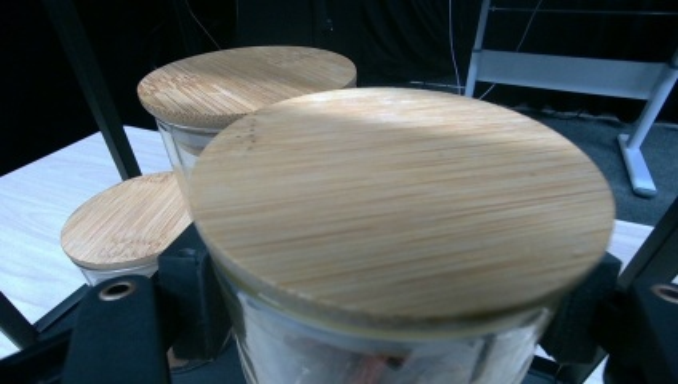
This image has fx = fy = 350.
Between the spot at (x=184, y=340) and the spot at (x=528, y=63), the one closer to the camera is the spot at (x=184, y=340).
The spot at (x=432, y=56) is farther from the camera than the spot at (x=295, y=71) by 175.0 cm.
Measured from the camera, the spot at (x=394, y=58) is 199.6 cm away.
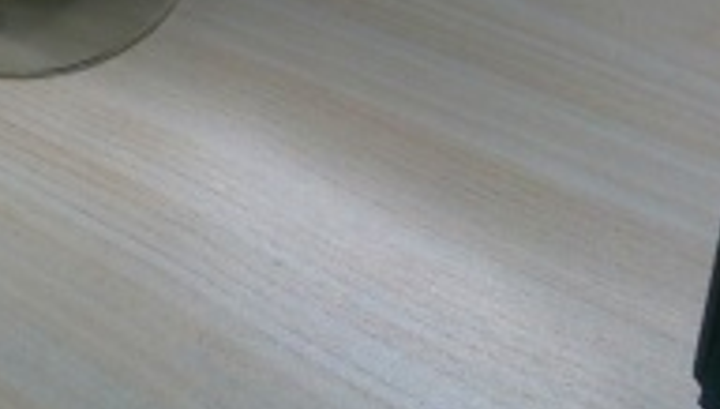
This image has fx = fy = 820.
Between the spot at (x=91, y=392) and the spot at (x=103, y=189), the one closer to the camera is the spot at (x=91, y=392).
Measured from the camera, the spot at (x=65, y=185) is 14.6 cm away.
